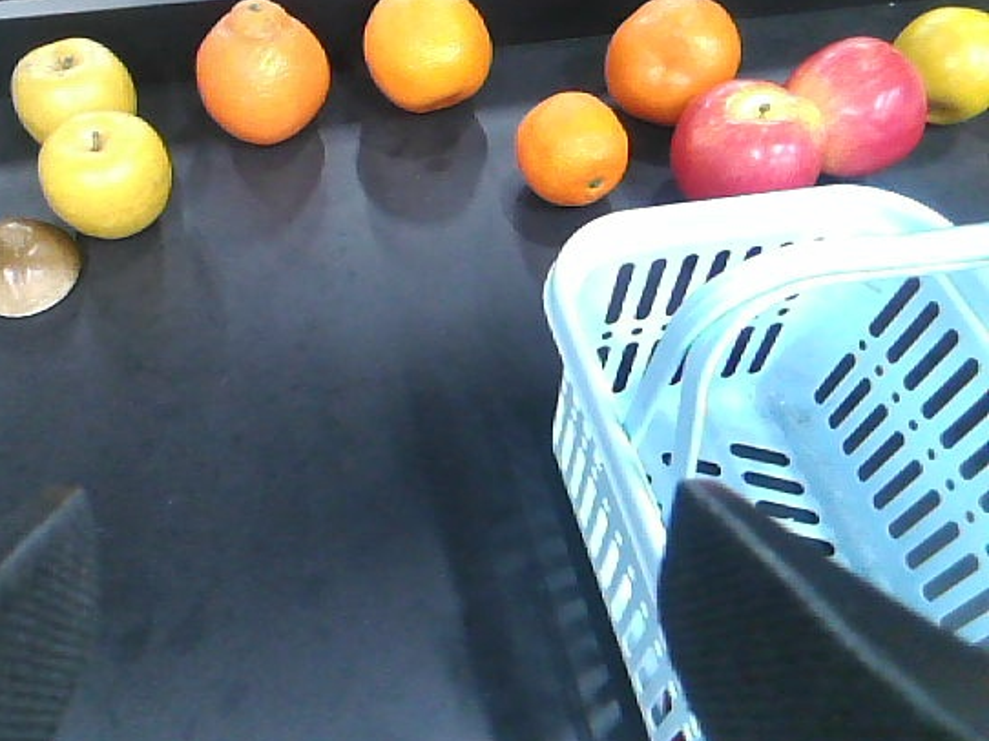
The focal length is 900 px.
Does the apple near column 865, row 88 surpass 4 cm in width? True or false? True.
